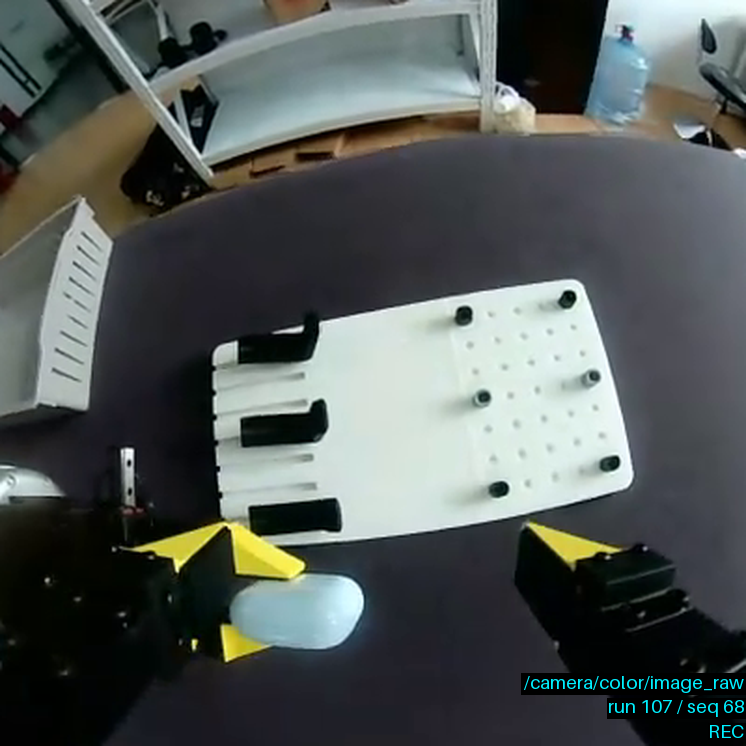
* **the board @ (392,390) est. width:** 159 millimetres
